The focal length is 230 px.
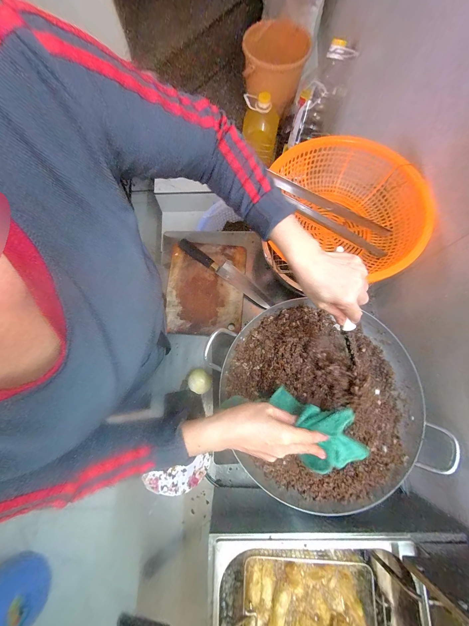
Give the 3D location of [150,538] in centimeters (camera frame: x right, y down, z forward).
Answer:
(-39.6, 106.4, 108.7)

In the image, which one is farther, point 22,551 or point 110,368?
point 22,551

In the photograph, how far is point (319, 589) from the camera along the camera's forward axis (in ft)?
1.266

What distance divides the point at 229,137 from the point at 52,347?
11.69 inches

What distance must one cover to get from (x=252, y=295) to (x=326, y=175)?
33.8 centimetres

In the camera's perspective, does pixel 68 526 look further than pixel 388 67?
Yes

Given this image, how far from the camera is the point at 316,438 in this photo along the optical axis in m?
0.303

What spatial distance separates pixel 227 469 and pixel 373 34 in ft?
4.311

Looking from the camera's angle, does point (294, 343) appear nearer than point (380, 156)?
Yes

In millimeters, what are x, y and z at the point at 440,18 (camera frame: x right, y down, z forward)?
(486, -695, 544)

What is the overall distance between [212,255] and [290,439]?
0.498m

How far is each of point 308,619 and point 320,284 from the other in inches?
21.27

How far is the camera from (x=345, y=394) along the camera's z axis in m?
0.359

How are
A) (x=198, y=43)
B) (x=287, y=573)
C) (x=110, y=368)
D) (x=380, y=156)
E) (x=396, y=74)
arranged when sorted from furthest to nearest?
(x=198, y=43) > (x=396, y=74) > (x=380, y=156) > (x=287, y=573) > (x=110, y=368)

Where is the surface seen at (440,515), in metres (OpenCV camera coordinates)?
(0.363, 0.356, 0.406)

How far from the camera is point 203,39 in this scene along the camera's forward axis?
35.00 inches

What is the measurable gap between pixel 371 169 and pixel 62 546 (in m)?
1.812

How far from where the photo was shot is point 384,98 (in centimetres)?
79.7

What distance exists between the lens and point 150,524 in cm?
113.2

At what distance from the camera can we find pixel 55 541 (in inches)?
41.14

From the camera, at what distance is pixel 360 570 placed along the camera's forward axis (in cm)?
39.7

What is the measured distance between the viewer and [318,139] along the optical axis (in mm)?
494

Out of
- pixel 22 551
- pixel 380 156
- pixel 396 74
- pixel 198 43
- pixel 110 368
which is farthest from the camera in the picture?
pixel 22 551
